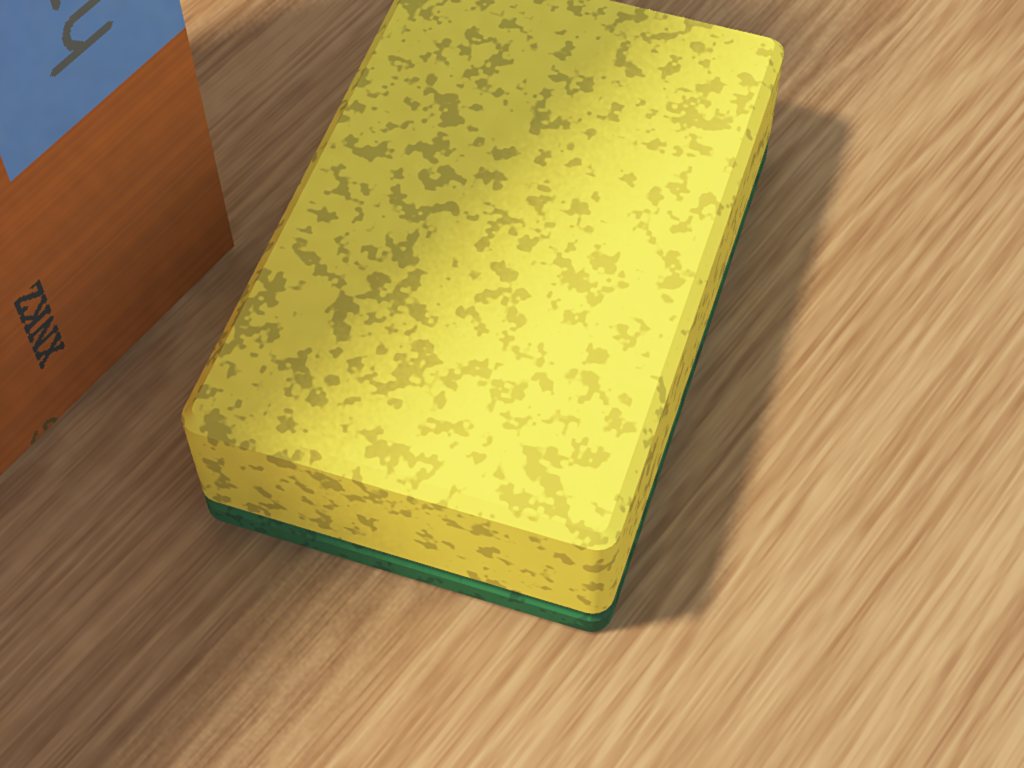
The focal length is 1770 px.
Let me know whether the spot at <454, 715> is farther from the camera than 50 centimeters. no
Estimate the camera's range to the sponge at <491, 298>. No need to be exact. Close to 30 centimeters.
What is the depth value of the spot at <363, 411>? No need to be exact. 28 centimeters or so.
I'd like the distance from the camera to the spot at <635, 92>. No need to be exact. Close to 32 centimeters.
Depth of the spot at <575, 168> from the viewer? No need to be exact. The depth is 31 centimeters.
